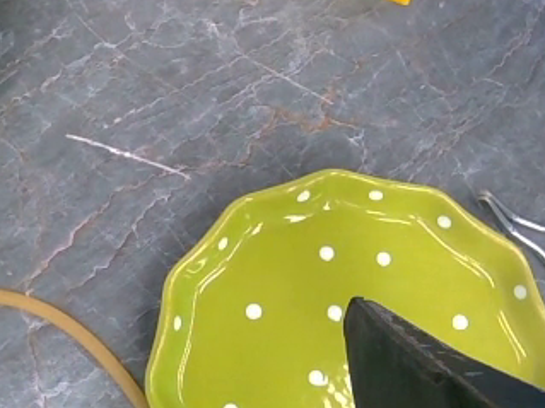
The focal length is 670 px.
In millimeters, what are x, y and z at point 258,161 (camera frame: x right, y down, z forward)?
(-8, -22, 360)

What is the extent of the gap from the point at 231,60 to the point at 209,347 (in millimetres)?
159

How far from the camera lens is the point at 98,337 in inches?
12.58

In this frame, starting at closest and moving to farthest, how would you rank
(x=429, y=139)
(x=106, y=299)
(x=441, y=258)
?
(x=106, y=299), (x=441, y=258), (x=429, y=139)

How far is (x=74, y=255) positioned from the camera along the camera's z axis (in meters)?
0.330

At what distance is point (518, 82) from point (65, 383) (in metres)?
0.293

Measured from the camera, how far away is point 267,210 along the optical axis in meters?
0.333

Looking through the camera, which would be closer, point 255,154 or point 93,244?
point 93,244

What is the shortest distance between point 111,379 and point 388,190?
0.539 ft

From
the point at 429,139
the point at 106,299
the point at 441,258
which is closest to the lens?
the point at 106,299

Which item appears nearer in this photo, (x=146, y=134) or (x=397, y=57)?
(x=146, y=134)

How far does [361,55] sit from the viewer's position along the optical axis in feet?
1.271

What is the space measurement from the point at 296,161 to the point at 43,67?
14.7 centimetres

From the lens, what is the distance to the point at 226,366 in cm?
31.6

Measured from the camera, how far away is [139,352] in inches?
12.64

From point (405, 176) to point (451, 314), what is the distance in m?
0.076

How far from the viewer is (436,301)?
343 mm

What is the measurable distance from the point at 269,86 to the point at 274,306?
12.3cm

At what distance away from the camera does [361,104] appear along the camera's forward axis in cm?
37.8

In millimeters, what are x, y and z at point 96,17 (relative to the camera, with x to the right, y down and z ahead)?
(-99, -105, 370)

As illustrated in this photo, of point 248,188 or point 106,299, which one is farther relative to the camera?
point 248,188

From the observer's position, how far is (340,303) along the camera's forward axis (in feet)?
1.098

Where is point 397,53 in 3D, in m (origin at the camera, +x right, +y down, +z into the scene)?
(0.068, -0.083, 0.391)
